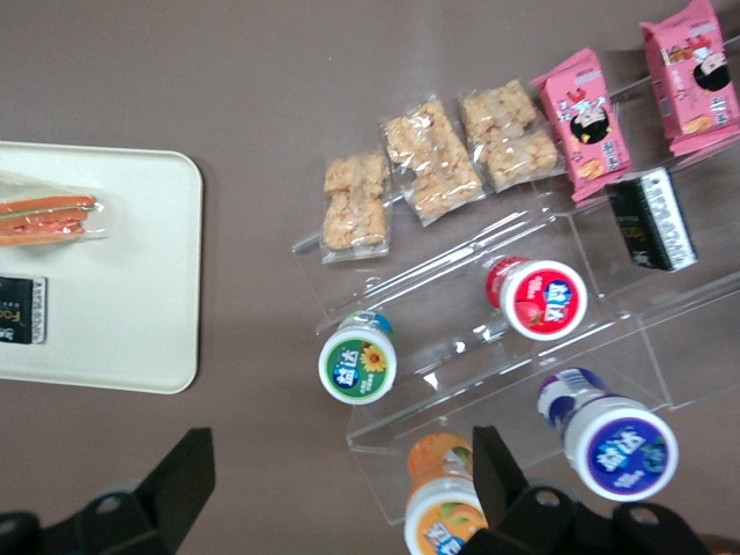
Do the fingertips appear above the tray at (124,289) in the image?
No.

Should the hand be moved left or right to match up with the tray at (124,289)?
The answer is left.

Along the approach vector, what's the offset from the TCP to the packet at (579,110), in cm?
I'd say 25.4 centimeters.

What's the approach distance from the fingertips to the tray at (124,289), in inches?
The tray at (124,289): 13.5 inches.

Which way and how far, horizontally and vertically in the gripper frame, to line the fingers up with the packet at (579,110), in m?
It's 0.186 meters right and 0.168 meters up.

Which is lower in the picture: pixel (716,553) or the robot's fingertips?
Pixel (716,553) is lower in the picture.

